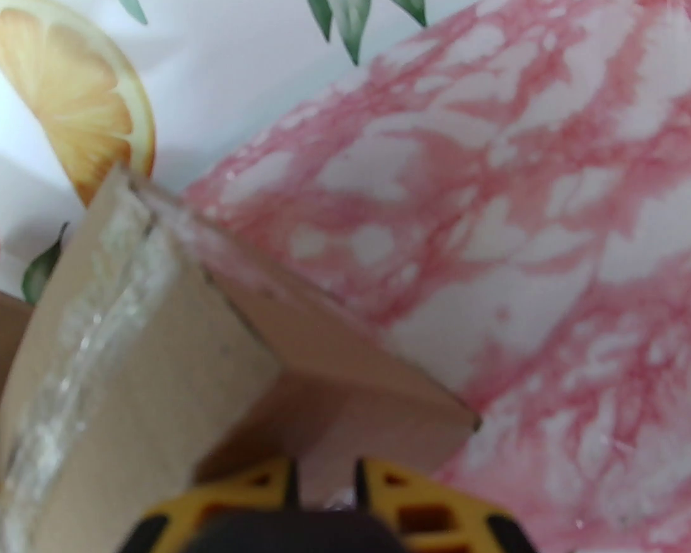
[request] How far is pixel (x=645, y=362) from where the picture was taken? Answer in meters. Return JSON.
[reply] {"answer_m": 0.162}
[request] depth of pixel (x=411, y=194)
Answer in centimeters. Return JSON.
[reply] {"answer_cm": 27.4}
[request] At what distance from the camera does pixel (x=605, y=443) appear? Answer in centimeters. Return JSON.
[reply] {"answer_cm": 15.9}
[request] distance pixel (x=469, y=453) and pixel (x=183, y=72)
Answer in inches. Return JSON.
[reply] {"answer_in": 15.2}
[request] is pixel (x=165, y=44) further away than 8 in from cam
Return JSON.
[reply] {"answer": true}
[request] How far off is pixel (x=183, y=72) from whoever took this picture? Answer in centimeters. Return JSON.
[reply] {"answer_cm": 34.2}
